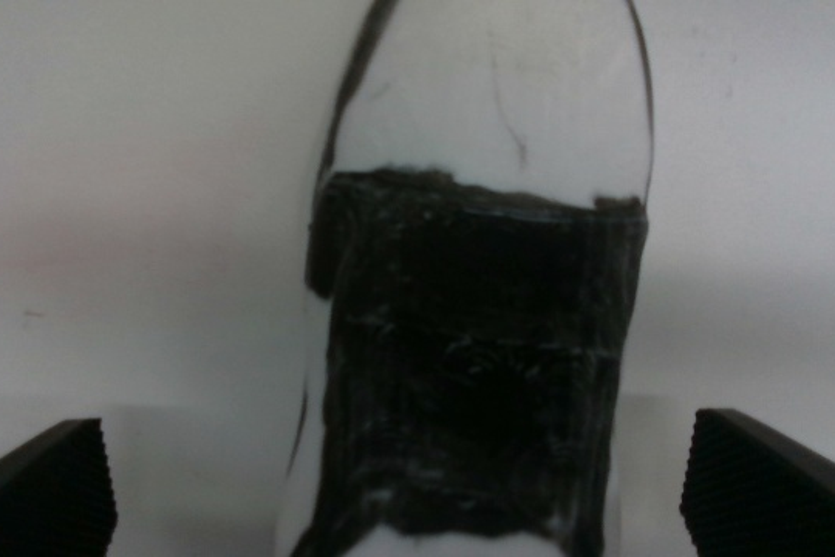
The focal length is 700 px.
What's the camera depth reading for the shoe seen at (475, 310) in centimetres? -> 8.2 centimeters.
How far do I shift left or right to line up with the shoe seen at (475, 310) in centimetres? -> Right 0.6 centimeters.
In the wrist image, what vertical offset does the shoe seen at (475, 310) have from the end effector's pointing axis in centimetres? -> Up 4.0 centimeters.
